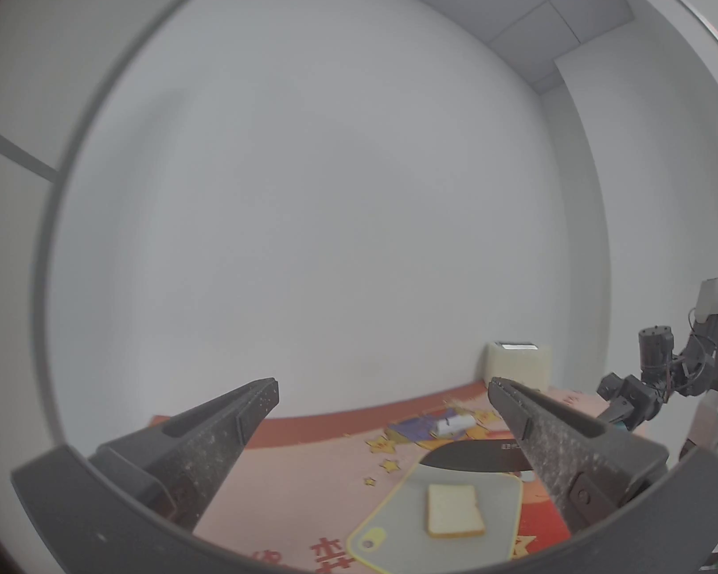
point (510, 306) ↔ point (306, 249) distance (centimeters):
85.6
point (201, 172) → point (300, 248) length (centimeters):
27.2
viewer distance to point (366, 240) (centimeters):
57.0
point (383, 365) depth (from camera) (centimeters):
60.4
